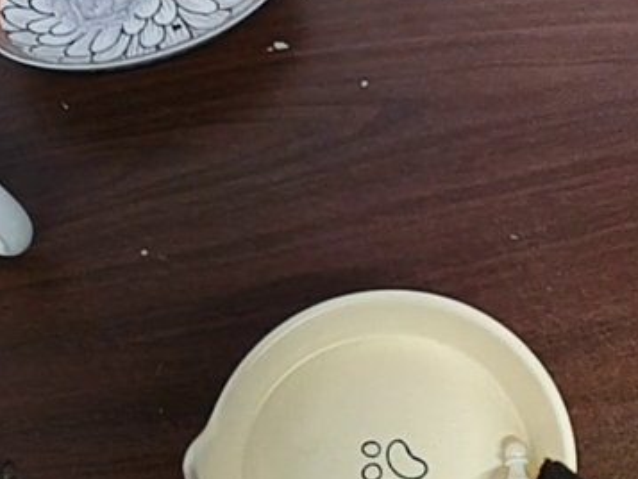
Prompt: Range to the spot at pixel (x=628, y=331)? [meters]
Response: approx. 0.246 m

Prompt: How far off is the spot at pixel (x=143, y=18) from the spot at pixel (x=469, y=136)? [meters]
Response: approx. 0.200 m

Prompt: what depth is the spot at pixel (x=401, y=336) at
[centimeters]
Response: approx. 23.0 cm

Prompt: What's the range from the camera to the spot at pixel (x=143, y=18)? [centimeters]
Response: approx. 33.1 cm

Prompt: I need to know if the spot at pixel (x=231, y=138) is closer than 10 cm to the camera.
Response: no

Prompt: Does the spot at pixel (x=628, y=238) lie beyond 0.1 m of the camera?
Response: yes

